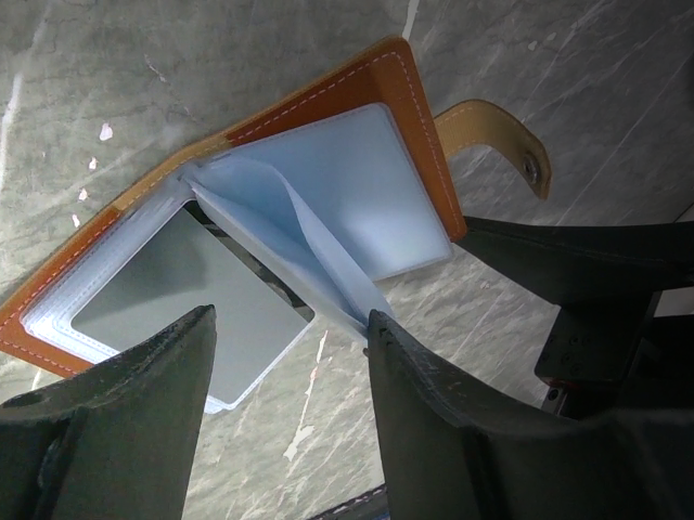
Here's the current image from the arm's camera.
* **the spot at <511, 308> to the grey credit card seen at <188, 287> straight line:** 25.6cm
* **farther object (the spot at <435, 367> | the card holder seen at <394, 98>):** the card holder seen at <394, 98>
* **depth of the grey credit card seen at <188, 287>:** 15.5cm
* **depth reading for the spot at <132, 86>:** 12.6cm
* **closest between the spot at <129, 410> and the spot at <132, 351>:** the spot at <129, 410>
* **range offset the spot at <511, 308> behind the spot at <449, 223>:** 16.3cm
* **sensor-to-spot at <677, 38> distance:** 26.0cm
